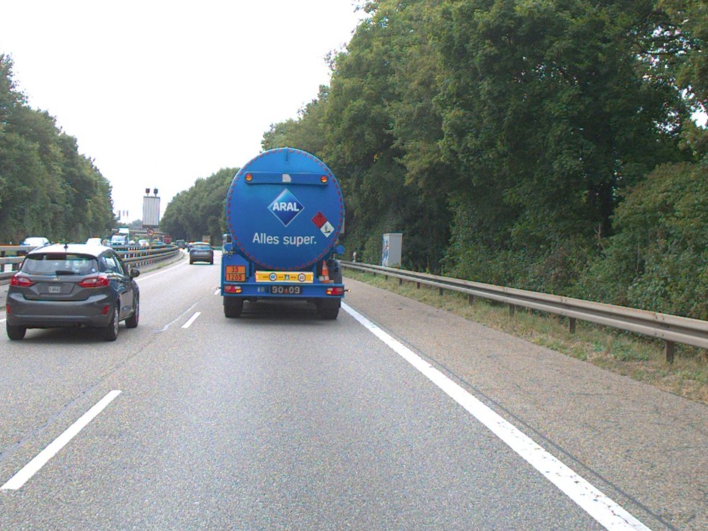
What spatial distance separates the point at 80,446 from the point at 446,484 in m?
2.76

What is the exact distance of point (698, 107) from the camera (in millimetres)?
17391

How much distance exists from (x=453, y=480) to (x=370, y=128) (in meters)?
40.7

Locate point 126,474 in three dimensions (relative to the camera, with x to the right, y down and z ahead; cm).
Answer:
(-151, 132, 625)

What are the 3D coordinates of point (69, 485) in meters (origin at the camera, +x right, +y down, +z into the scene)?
(-1.80, 1.32, 5.93)

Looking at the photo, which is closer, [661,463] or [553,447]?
[661,463]

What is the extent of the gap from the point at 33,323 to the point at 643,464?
901 cm

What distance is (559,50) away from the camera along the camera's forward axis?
79.2ft

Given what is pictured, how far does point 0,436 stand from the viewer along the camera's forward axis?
737 centimetres

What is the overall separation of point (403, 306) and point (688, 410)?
636 inches

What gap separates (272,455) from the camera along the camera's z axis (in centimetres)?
699

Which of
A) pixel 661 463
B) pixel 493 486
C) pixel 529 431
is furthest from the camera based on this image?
pixel 529 431

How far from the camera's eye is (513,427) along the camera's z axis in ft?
27.3

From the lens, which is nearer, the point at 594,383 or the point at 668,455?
the point at 668,455

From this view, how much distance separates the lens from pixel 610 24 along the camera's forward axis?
23828mm

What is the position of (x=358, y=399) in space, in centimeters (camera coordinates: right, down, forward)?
(5, 130, 969)

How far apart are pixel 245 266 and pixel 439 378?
7406mm

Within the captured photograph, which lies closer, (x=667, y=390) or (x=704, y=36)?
(x=667, y=390)

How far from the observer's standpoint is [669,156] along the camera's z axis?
25352 mm

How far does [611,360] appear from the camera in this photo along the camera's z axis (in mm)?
13358

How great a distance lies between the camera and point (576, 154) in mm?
24490

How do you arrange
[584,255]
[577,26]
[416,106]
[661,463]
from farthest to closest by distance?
[416,106]
[584,255]
[577,26]
[661,463]

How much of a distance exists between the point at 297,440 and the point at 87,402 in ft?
8.34
